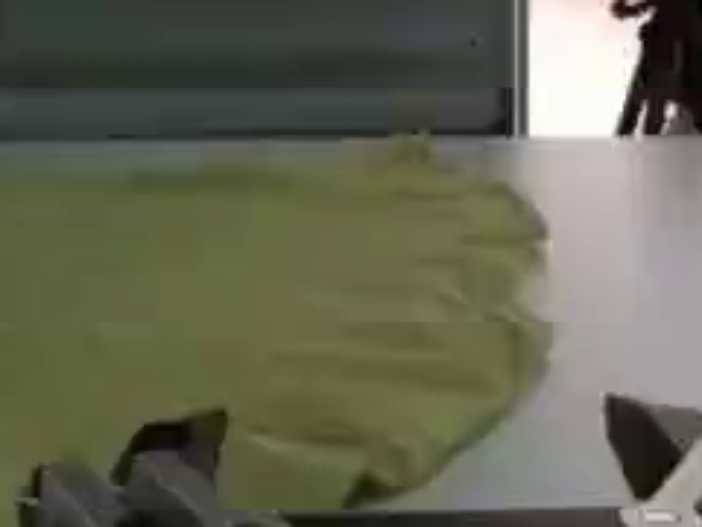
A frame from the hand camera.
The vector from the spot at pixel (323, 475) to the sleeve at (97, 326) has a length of 156 mm.
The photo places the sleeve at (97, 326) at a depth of 414 mm.
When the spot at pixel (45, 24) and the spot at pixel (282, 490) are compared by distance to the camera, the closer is the spot at pixel (282, 490).
